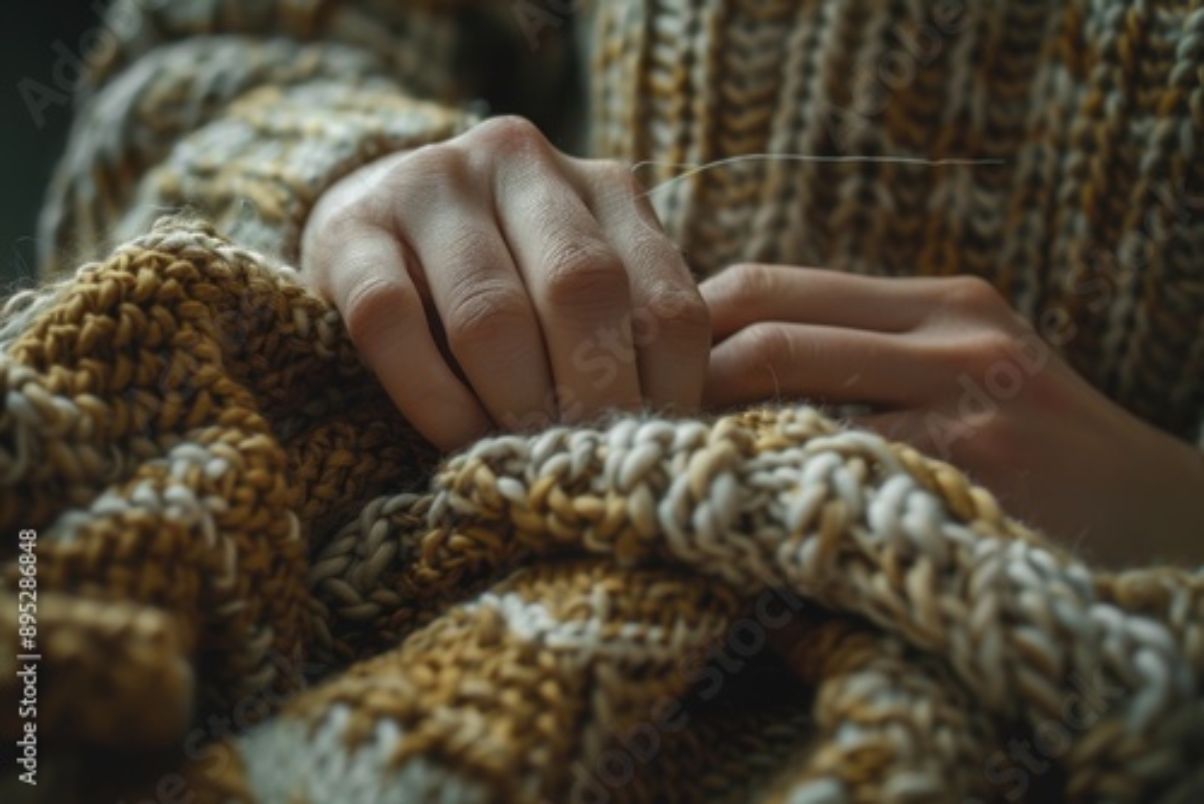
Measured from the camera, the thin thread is 0.445 m away.
